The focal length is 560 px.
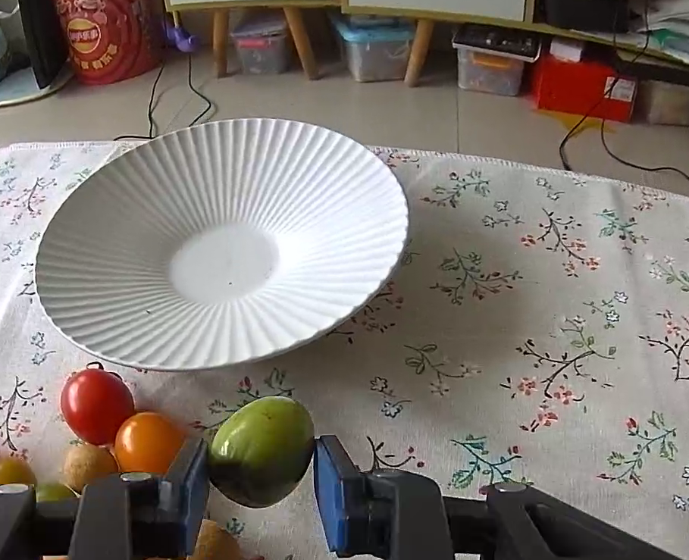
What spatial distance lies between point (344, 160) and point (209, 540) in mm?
231

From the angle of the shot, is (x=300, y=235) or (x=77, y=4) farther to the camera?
(x=77, y=4)

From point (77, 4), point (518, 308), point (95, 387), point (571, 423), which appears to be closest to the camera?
point (95, 387)

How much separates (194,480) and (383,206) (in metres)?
0.215

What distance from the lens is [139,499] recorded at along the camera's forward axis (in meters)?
0.095

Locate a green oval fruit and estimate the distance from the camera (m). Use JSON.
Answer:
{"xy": [262, 450], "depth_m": 0.133}

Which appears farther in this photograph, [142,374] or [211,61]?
[211,61]

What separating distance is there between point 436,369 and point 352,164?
13.3 cm

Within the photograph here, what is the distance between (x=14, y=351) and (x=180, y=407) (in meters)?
0.115

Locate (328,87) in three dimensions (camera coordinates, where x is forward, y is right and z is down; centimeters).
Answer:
(118.4, -2.6, -41.9)

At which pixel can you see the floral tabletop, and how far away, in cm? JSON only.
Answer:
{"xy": [605, 336], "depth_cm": 29.2}

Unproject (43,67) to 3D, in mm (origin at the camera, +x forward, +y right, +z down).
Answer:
(1181, -719, -544)

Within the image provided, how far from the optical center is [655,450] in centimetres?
23.8

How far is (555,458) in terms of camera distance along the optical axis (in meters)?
0.240

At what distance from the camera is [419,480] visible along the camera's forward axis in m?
0.100

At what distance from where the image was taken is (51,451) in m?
0.240

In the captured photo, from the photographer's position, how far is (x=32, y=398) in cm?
26.2

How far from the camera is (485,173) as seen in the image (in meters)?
0.384

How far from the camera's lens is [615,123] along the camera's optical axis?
1.092 metres
